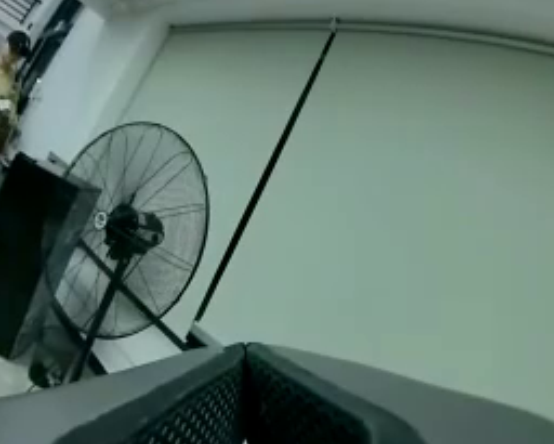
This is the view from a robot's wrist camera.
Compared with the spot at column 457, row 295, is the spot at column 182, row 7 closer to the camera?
no
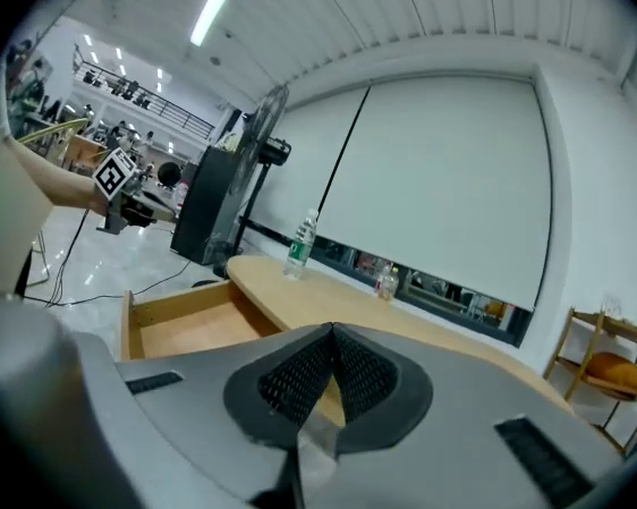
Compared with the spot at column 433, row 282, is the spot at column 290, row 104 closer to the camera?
no
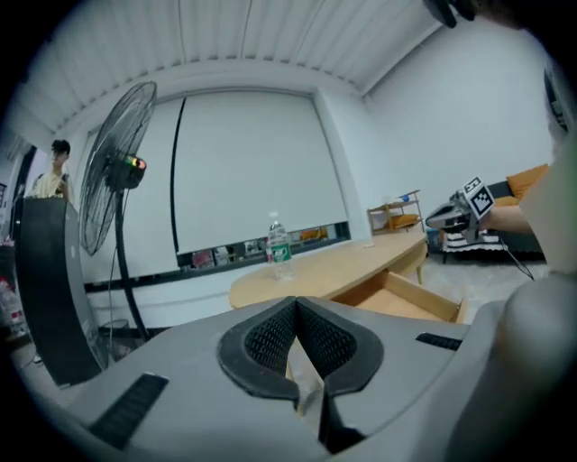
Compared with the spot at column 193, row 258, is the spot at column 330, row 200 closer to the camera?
no
